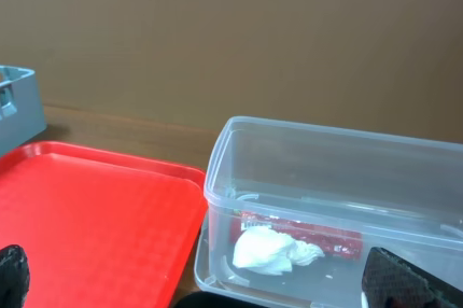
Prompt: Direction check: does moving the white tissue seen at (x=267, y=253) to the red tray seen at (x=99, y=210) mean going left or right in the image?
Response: Left

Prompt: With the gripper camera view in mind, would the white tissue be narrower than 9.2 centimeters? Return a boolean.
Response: True

